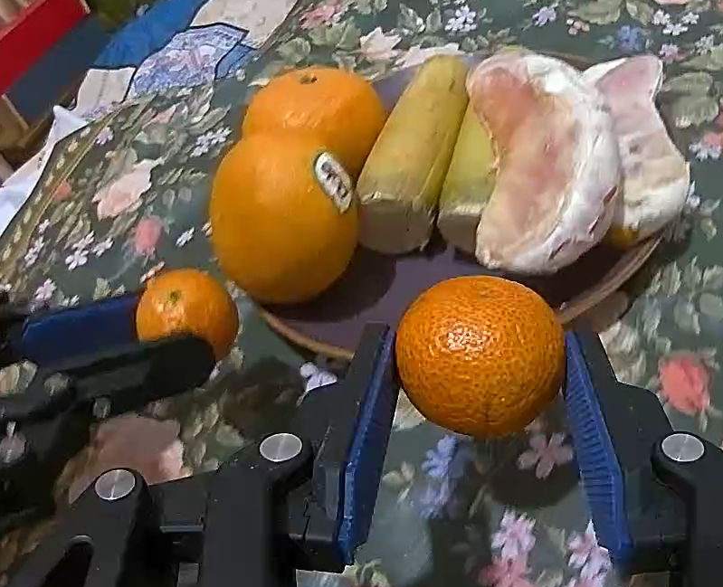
am i right that the patchwork blanket at pixel (203, 33) is further from camera than the larger mandarin at pixel (480, 356)
Answer yes or no.
yes
Less than 30 cm from the camera: is that where the surface at (322, 166) is? Answer yes or no.
yes
What is the depth value of the surface at (257, 275) in centimeters? A rough figure will do. Tell me briefly.
Estimated at 19 cm.
Would you say the surface at (62, 459) or the surface at (155, 60) is farther from the camera? Tell me briefly.
The surface at (155, 60), it's more distant.
How far does the camera sit from the surface at (451, 188) in centimeters? A rough figure will do. Tell me briefly.
The camera is 20 cm from the surface at (451, 188).
For this image, determine the depth of the surface at (301, 381). Answer in centimeters. A rough figure will do. Tell me briefly.
21 cm, roughly.
what depth is the surface at (550, 46) at
Answer in centimeters. A rough figure will do. Tell me briefly.
The camera is 30 cm from the surface at (550, 46).
Tell me how far it is between the patchwork blanket at pixel (203, 33) and the larger mandarin at pixel (480, 356). Answer in centimeters. A rough figure will do. Tell me briefly.
Around 95 cm, point to point.
